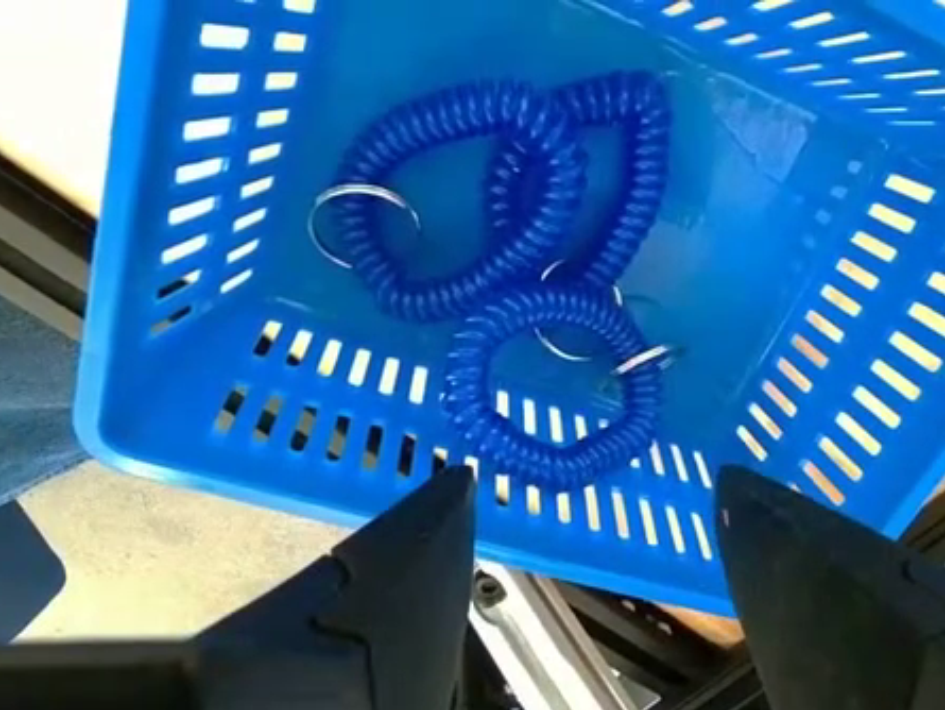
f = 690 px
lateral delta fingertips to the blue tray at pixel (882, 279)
right: 6.6 cm

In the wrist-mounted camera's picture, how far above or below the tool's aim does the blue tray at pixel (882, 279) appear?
up: 2.3 cm

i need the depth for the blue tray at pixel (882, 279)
approx. 15.4 cm

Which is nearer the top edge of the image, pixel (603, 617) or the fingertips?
the fingertips

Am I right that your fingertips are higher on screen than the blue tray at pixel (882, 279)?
no

